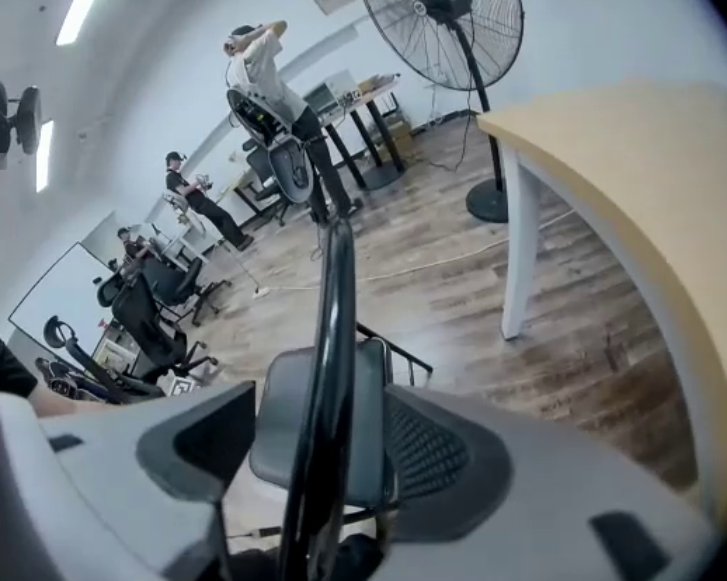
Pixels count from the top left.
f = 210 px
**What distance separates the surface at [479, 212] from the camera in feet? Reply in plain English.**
3.8 feet.

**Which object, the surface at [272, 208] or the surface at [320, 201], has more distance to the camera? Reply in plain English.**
My answer is the surface at [272, 208].

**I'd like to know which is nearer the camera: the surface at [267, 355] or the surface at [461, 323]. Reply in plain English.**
Going with the surface at [461, 323].

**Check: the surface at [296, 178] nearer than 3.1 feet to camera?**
Nope

